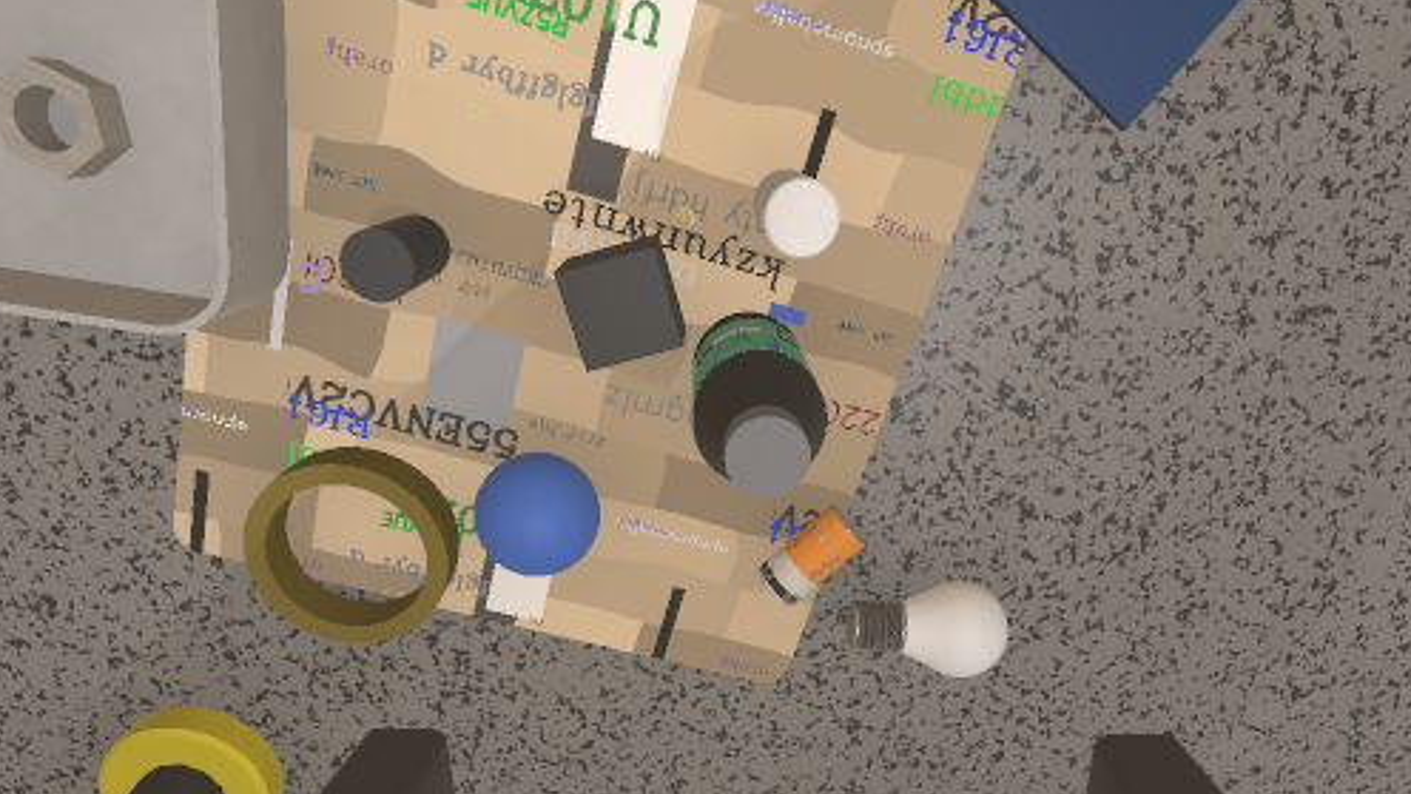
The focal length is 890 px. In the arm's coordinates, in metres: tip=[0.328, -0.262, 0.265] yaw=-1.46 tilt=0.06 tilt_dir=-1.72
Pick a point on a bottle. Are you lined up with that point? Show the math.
Bottle: pixel (755, 405)
Spot straight below the gripper: (712, 284)
Error right in the image ≈ 0.012 m
Error up in the image ≈ -0.025 m
Image right, in the arm's axes = (cos(yaw), sin(yaw)) = (cos(-1.46), sin(-1.46)) = (0.111, -0.994)
Image up, in the arm's axes = (-sin(yaw), cos(yaw)) = (0.994, 0.111)
Move = error right × image right + error up × image up = 0.012 × (0.111, -0.994) + (-0.025) × (0.994, 0.111) = (-0.024, -0.015) m
Goal = tip + move = (0.328, -0.262) + (-0.024, -0.015) = (0.304, -0.277) m
Distance to move = √((-0.024)² + (-0.015)²) = 0.028 m
Lined up (within 0.02 m)? 0.028 ≥ 0.02, so no
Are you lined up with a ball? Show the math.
Ball: pixel (536, 513)
Spot straight below the gripper: (712, 284)
Error right in the image ≈ -0.079 m
Error up in the image ≈ -0.089 m
Image right, in the arm's axes = (cos(yaw), sin(yaw)) = (cos(-1.46), sin(-1.46)) = (0.111, -0.994)
Image up, in the arm's axes = (-sin(yaw), cos(yaw)) = (0.994, 0.111)
Move = error right × image right + error up × image up = -0.079 × (0.111, -0.994) + (-0.089) × (0.994, 0.111) = (-0.097, 0.069) m
Goal = tip + move = (0.328, -0.262) + (-0.097, 0.069) = (0.231, -0.193) m
Distance to move = √((-0.097)² + 0.069²) = 0.119 m
Lined up (within 0.02 m)? 0.119 ≥ 0.02, so no
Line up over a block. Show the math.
Block: pixel (621, 303)
Spot straight below the gripper: (712, 284)
Error right in the image ≈ -0.038 m
Error up in the image ≈ 0.000 m
Image right, in the arm's axes = (cos(yaw), sin(yaw)) = (cos(-1.46), sin(-1.46)) = (0.111, -0.994)
Image up, in the arm's axes = (-sin(yaw), cos(yaw)) = (0.994, 0.111)
Move = error right × image right + error up × image up = -0.038 × (0.111, -0.994) + 0.000 × (0.994, 0.111) = (-0.004, 0.038) m
Goal = tip + move = (0.328, -0.262) + (-0.004, 0.038) = (0.324, -0.224) m
Distance to move = √((-0.004)² + 0.038²) = 0.038 m
Lined up before the move (within 0.02 m)? 0.038 ≥ 0.02, so no
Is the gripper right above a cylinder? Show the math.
Cylinder: pixel (797, 212)
Spot straight below the gripper: (712, 284)
Error right in the image ≈ 0.031 m
Error up in the image ≈ 0.038 m
Image right, in the arm's axes = (cos(yaw), sin(yaw)) = (cos(-1.46), sin(-1.46)) = (0.111, -0.994)
Image up, in the arm's axes = (-sin(yaw), cos(yaw)) = (0.994, 0.111)
Move = error right × image right + error up × image up = 0.031 × (0.111, -0.994) + 0.038 × (0.994, 0.111) = (0.041, -0.027) m
Goal = tip + move = (0.328, -0.262) + (0.041, -0.027) = (0.369, -0.289) m
Distance to move = √(0.041² + (-0.027)²) = 0.049 m
Lined up (within 0.02 m)? 0.049 ≥ 0.02, so no
